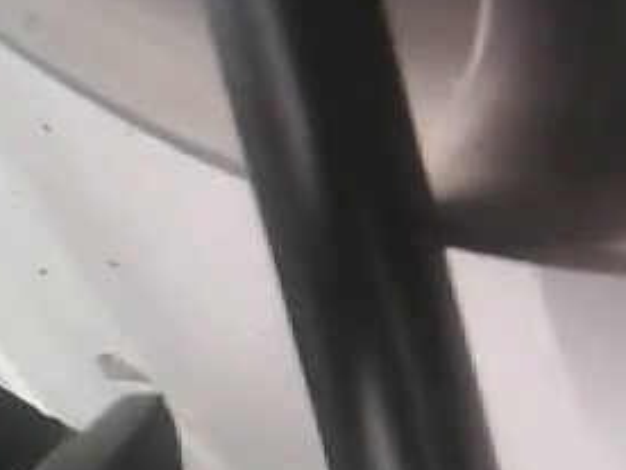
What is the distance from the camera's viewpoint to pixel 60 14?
0.15 m

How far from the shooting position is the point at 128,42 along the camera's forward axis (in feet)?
0.46

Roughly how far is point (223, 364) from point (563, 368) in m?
0.11

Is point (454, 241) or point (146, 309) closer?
point (454, 241)

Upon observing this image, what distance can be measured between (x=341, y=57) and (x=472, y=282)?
6.7 cm

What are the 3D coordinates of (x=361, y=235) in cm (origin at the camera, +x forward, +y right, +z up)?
(10.0, 0.4, 0.0)

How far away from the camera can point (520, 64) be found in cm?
10.6

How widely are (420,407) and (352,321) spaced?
12mm

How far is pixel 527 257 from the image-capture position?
107 millimetres

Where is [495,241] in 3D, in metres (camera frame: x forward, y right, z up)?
(0.109, 0.018, -0.001)

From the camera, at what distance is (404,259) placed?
4.03 inches

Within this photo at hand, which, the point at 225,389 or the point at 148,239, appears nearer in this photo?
the point at 148,239

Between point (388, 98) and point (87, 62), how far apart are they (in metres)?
0.06

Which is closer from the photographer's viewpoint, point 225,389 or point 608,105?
point 608,105

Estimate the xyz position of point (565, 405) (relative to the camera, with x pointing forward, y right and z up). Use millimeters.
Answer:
(159, 36, -25)

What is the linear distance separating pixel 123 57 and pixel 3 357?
265 mm

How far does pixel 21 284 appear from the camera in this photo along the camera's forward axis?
12.14 inches

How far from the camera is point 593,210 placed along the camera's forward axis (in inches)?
3.97

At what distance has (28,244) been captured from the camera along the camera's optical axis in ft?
0.92

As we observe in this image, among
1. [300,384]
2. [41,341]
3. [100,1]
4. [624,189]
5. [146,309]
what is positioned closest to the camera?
[624,189]

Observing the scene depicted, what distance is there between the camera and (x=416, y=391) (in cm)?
10.8

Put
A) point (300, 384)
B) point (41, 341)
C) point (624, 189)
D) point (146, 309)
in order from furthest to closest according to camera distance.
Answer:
point (41, 341) → point (146, 309) → point (300, 384) → point (624, 189)

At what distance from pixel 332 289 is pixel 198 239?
0.354ft
